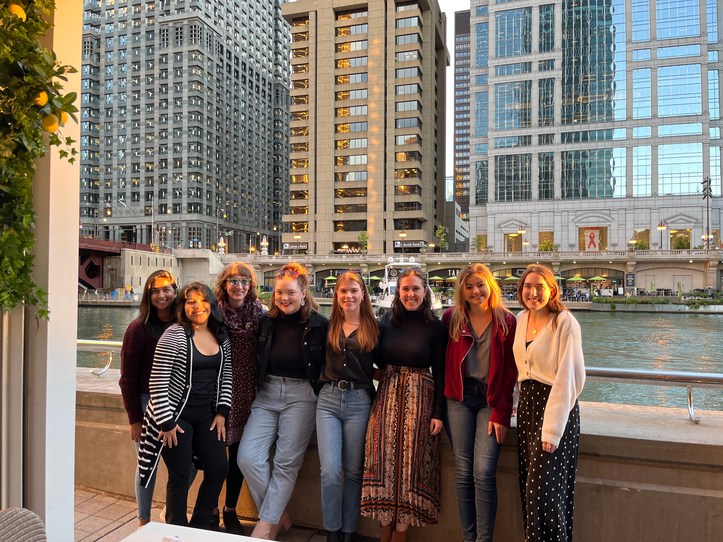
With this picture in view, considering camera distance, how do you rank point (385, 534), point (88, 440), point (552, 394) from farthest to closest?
point (88, 440), point (385, 534), point (552, 394)

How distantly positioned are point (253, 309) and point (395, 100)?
7409cm

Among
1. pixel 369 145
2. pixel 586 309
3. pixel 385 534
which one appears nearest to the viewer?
pixel 385 534

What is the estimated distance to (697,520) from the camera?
3020 mm

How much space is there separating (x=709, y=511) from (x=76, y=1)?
16.1ft

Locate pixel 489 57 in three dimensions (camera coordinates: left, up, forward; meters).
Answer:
(-17.97, 29.85, 65.94)

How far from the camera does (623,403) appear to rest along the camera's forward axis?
11.5 m

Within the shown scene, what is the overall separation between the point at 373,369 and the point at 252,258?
208 ft

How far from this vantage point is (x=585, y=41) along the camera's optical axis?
62875 mm

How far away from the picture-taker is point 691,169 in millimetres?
60469

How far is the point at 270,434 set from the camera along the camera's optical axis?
3615 millimetres

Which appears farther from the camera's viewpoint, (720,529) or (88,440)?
(88,440)

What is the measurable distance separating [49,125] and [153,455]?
2276mm

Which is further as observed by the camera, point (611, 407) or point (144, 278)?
point (144, 278)

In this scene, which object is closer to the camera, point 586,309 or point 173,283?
point 173,283

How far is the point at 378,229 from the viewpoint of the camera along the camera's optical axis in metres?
72.3

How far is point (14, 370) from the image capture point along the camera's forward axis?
240 cm

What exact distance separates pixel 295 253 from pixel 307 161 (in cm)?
1493

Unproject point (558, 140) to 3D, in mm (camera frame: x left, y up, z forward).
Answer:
(-26627, 17674, 63688)

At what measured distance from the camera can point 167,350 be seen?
3225 millimetres

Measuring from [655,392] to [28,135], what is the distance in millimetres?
13354

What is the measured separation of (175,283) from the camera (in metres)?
3.76

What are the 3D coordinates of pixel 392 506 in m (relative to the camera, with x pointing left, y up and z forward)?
(-0.22, -1.67, 3.33)
